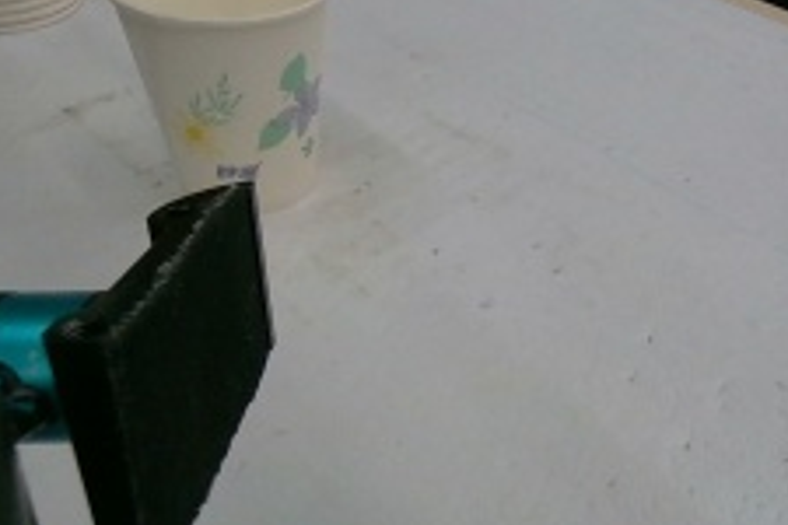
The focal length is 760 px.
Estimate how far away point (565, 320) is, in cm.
25.8
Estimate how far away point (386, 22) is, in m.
0.419
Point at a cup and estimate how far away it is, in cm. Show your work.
Pixel: (229, 61)
Edge pixels: (138, 63), (319, 78)
Apparent size = √((319 − 138)² + (78 − 63)²) = 182 px
Physical size ≈ 5.7 cm
Depth = focal length × physical size / apparent size = 760 × 5.7 / 182 = 23.8 cm
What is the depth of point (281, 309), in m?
0.251
